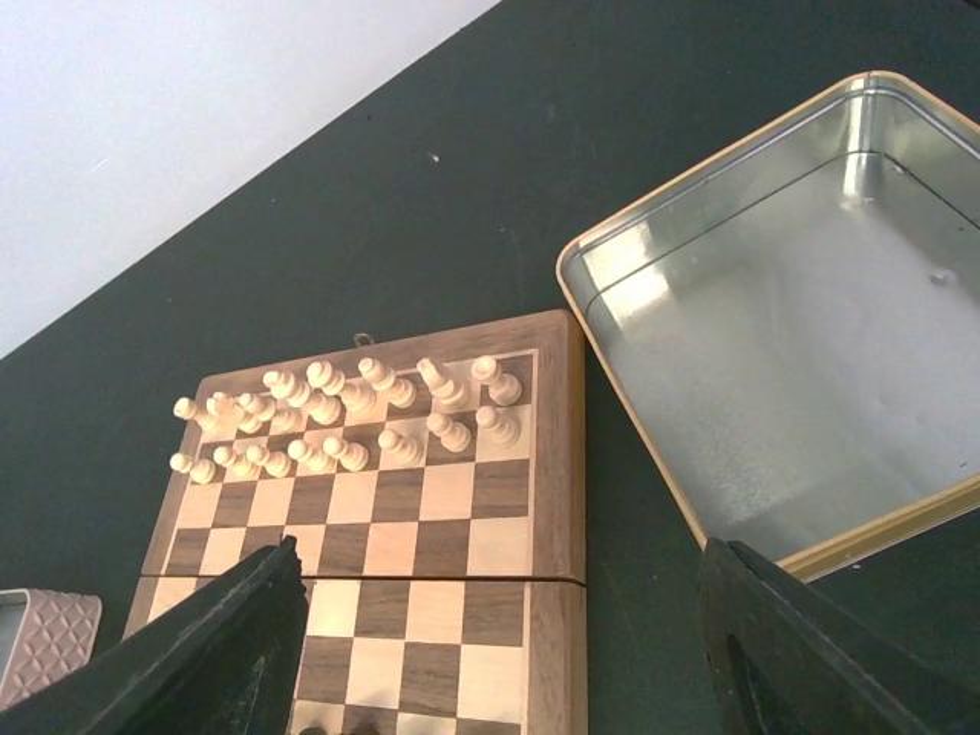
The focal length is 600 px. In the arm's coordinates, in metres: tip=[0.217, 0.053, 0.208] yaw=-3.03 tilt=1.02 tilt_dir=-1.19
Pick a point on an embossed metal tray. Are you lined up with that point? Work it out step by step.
Embossed metal tray: pixel (777, 310)
Spot straight below the gripper: (688, 655)
Error right in the picture: about 0.068 m
Error up in the picture: about 0.158 m
Picture right, in the arm's axes = (cos(yaw), sin(yaw)) = (cos(-3.03), sin(-3.03)) = (-0.994, -0.111)
Picture up, in the arm's axes = (-sin(yaw), cos(yaw)) = (0.111, -0.994)
Move = error right * picture right + error up * picture up = 0.068 * (-0.994, -0.111) + 0.158 * (0.111, -0.994) = (-0.050, -0.165) m
Goal = tip + move = (0.217, 0.053) + (-0.050, -0.165) = (0.167, -0.112) m
Distance to move = sqrt((-0.050)^2 + (-0.165)^2) = 0.172 m
Lined up (within 0.02 m)? 0.172 >= 0.02, so no
